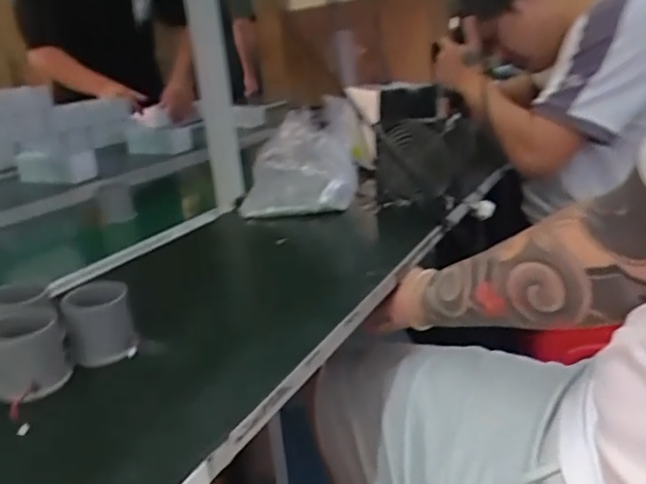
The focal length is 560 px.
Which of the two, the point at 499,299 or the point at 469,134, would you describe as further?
the point at 469,134

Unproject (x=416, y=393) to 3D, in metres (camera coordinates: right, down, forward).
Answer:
(0.096, 0.156, 0.577)

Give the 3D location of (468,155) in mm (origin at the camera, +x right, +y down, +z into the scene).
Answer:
(300, -179, 1162)

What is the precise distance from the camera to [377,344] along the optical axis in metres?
0.705

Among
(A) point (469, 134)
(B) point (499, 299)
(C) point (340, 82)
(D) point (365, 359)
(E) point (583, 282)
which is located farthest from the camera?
(C) point (340, 82)

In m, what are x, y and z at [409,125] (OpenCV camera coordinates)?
(0.119, -0.162, 0.779)

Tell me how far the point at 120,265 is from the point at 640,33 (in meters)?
0.844

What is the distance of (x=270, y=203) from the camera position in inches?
32.09

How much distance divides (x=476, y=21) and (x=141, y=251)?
2.526 feet

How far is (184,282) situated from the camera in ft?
2.403

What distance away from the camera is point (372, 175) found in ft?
3.281

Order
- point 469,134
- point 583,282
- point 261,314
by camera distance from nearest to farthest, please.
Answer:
point 583,282 → point 261,314 → point 469,134

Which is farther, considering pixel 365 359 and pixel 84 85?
pixel 84 85

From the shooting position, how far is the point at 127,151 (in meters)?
1.412

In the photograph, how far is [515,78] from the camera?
1.187 metres

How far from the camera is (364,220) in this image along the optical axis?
31.74 inches

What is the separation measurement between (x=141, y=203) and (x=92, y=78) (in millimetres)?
685

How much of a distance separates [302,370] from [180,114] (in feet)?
5.790

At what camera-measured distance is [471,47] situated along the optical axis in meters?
1.084

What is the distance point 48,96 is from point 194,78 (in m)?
0.500

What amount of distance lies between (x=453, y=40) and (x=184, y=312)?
736 mm

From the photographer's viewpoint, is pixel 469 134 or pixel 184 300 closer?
pixel 184 300

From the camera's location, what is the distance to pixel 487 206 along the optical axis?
837 millimetres
